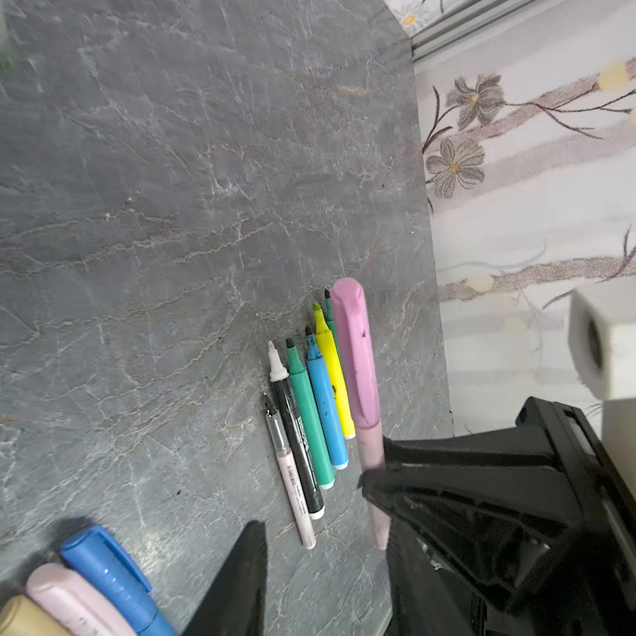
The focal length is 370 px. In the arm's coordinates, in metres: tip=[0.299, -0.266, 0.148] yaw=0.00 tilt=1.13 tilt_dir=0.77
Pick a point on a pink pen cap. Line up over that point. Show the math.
Pink pen cap: pixel (59, 590)
Where the gripper would land: (75, 485)
Gap right in the picture ≈ -0.006 m
Gap up in the picture ≈ -0.035 m
Picture right, in the arm's axes = (cos(yaw), sin(yaw)) = (cos(0.00), sin(0.00)) = (1.000, 0.000)
Picture up, in the arm's axes = (-sin(yaw), cos(yaw)) = (0.000, 1.000)
Move = gap right × picture right + gap up × picture up = -0.006 × (1.000, 0.000) + (-0.035) × (0.000, 1.000) = (-0.006, -0.035) m
Goal = tip + move = (0.299, -0.266) + (-0.006, -0.035) = (0.293, -0.301) m
Length of the move = √((-0.006)² + (-0.035)²) = 0.036 m
Lined up already (within 0.02 m)? 0.036 ≥ 0.02, so no
